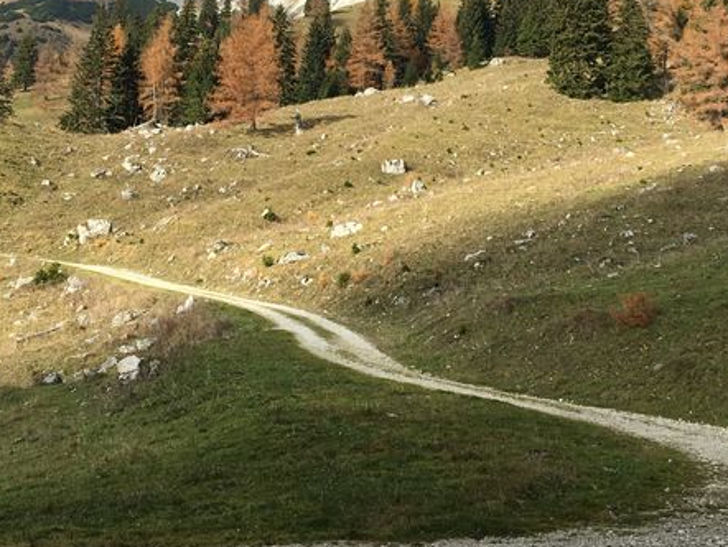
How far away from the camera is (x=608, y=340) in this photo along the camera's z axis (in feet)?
122

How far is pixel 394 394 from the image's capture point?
31388 millimetres

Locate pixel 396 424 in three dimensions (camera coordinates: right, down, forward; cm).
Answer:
(99, 438, 2748)

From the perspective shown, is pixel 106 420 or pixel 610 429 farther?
pixel 106 420

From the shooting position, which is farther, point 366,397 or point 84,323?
point 84,323

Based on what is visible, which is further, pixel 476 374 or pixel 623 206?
pixel 623 206

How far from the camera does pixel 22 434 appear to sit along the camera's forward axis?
33256 millimetres

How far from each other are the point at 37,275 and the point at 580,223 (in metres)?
35.0

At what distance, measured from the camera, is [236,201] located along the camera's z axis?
77377 mm

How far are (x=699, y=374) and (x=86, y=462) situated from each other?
69.7 ft

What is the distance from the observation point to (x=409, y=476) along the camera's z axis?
23.5 m

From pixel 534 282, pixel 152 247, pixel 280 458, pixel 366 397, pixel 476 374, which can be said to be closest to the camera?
pixel 280 458

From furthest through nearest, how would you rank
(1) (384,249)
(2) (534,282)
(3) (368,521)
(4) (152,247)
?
(4) (152,247), (1) (384,249), (2) (534,282), (3) (368,521)

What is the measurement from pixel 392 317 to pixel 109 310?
15420 mm

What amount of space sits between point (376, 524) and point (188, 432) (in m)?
10.8

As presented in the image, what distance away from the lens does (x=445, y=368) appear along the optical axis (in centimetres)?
3920

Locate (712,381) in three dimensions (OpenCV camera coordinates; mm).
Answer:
(12502, 3758, 32440)

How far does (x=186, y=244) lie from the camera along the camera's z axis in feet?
231

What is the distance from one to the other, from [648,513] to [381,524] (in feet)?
20.0

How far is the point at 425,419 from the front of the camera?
91.3 feet

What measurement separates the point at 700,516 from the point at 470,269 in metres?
30.6

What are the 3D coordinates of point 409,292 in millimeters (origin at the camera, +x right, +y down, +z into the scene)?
(2602, 928, 50974)

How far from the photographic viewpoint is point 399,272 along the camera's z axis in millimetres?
53412
